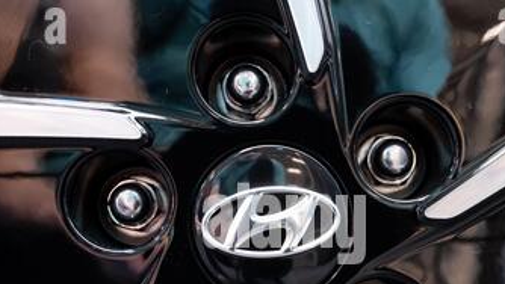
The range from the camera to the chrome lug bolt at (132, 204) is 59.2 cm.
The span of the silver oval badge along its longest direction is 5.0 cm.
Edge to edge, the chrome lug bolt at (132, 204) spans 2.0 cm.
